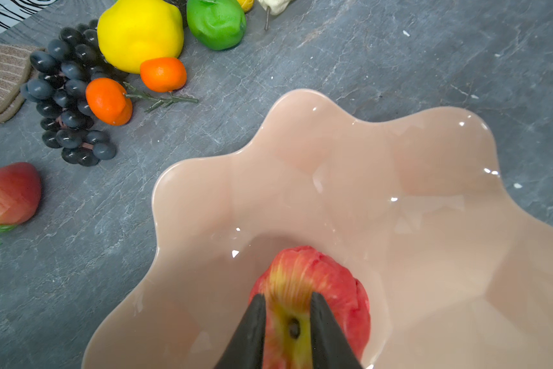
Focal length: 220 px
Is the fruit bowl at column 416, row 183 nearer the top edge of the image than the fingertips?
yes
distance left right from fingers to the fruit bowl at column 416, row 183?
8.5 cm right
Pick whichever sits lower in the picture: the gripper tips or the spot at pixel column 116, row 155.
the gripper tips
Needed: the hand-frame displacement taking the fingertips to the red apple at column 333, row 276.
2.2 cm right; 0.4 cm up; 0.9 cm forward
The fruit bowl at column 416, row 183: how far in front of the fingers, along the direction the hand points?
6.3 cm
